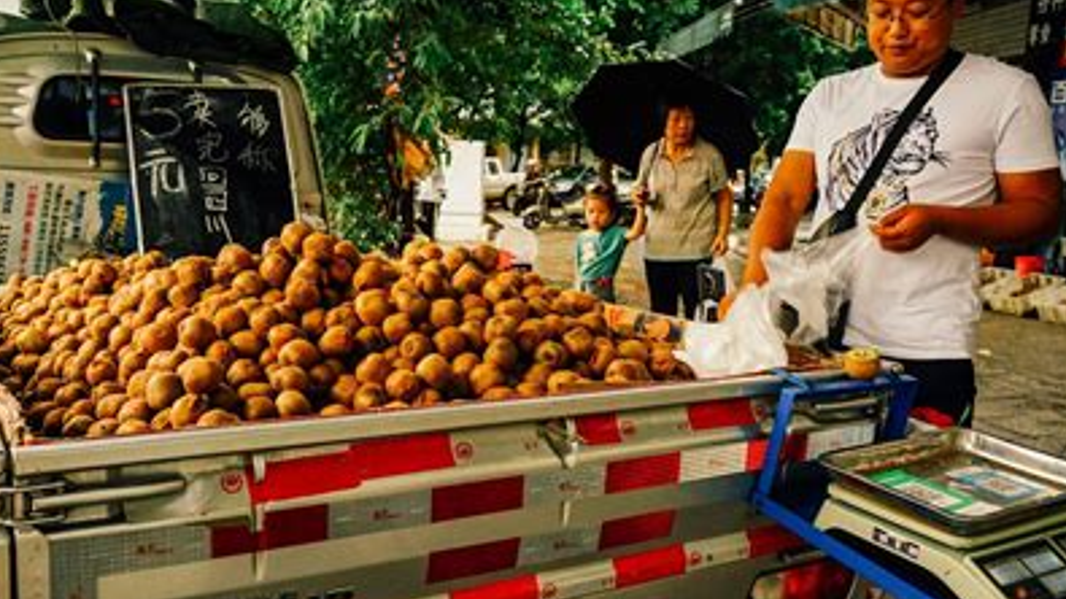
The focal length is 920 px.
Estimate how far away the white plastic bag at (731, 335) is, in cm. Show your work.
Endpoints: (677, 351), (787, 351)
Actual size ≈ 30.4 cm
Apparent size = 787 − 677 = 110 px
Depth = focal length × actual size ÷ apparent size = 920 × 30.4 ÷ 110 = 254.3 cm
